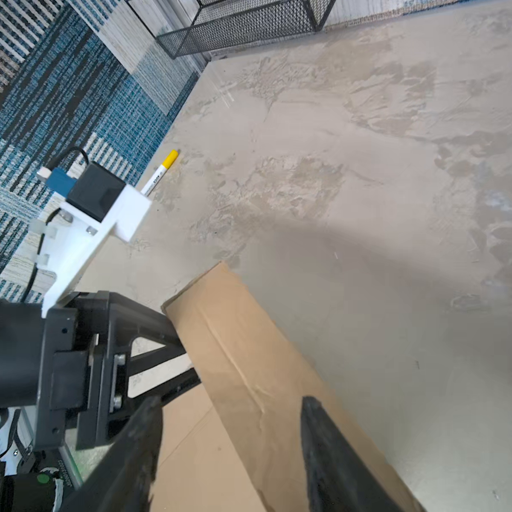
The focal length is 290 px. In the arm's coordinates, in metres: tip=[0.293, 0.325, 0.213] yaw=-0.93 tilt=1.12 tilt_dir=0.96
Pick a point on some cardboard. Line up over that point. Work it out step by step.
Cardboard: at (258, 377)
Going straight down, the gripper lands at: (290, 425)
Error right in the picture ≈ -0.014 m
Error up in the picture ≈ 0.021 m
Picture right, in the arm's axes = (cos(yaw), sin(yaw)) = (cos(-0.93), sin(-0.93)) = (0.598, -0.802)
Picture up, in the arm's axes = (-sin(yaw), cos(yaw)) = (0.802, 0.598)
Move = error right × picture right + error up × picture up = -0.014 × (0.598, -0.802) + 0.021 × (0.802, 0.598) = (0.008, 0.024) m
New position = tip + move = (0.293, 0.325) + (0.008, 0.024) = (0.301, 0.349) m
Distance to move = √(0.008² + 0.024²) = 0.025 m
Lined up before the move (within 0.02 m)? 0.025 ≥ 0.02, so no
